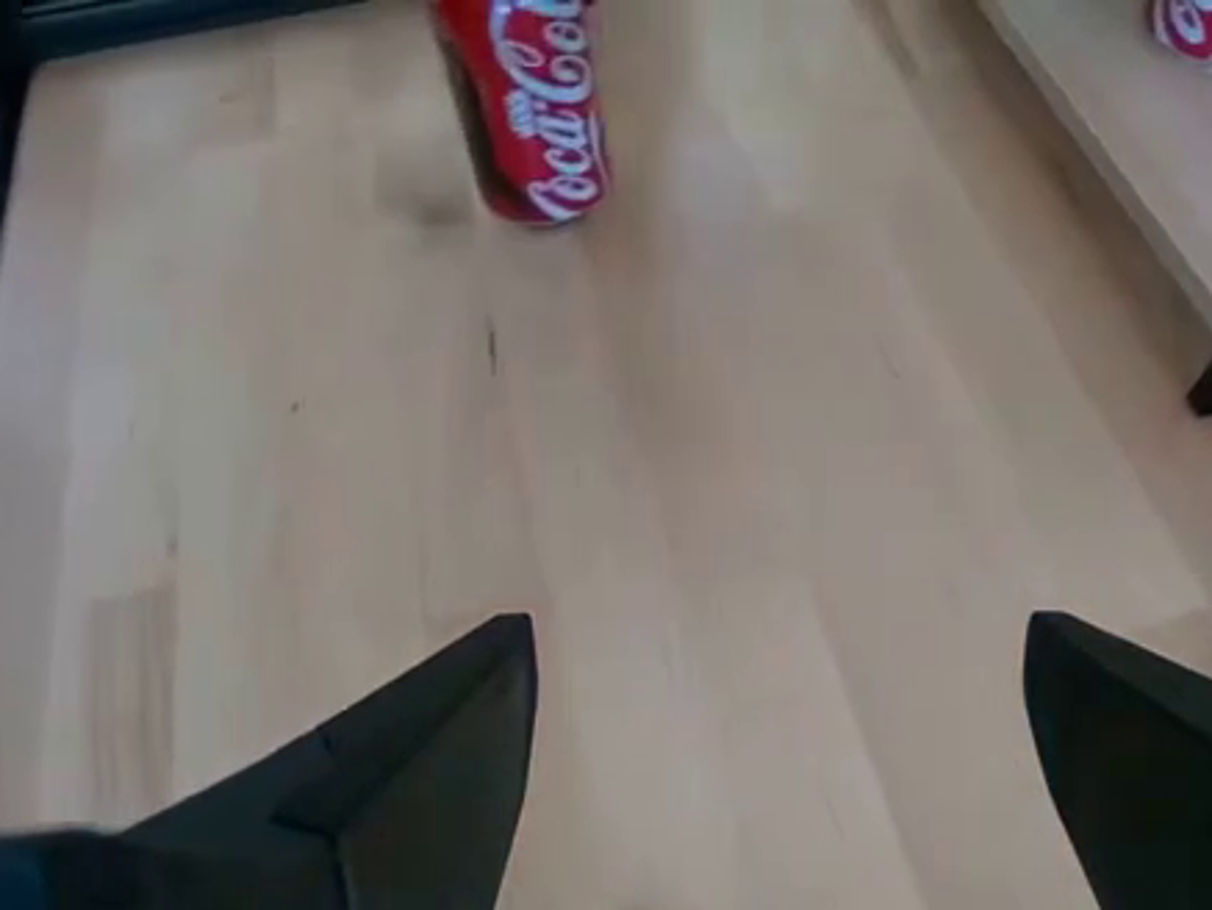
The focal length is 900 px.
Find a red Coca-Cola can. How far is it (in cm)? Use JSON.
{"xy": [514, 140], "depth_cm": 39.7}
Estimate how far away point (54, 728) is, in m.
0.32
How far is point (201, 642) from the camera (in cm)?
33.6
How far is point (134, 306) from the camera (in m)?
0.42
